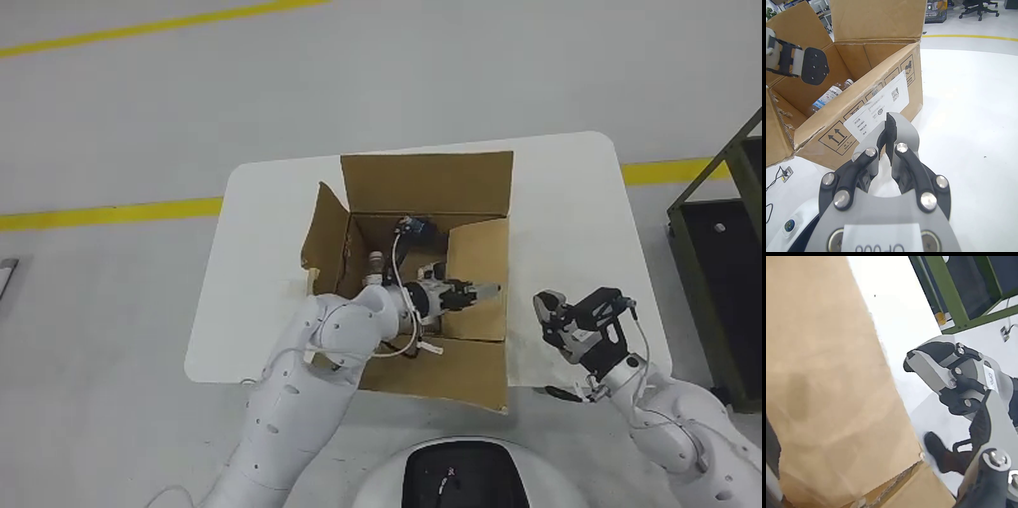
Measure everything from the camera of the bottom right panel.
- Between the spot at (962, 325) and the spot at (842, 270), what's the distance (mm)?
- 781 mm
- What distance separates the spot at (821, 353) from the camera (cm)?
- 16.8 cm
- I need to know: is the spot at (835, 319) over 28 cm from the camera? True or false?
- false
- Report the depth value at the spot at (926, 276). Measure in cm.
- 91.3 cm
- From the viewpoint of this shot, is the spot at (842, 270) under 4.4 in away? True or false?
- false
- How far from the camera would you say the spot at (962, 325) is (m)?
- 0.879 m
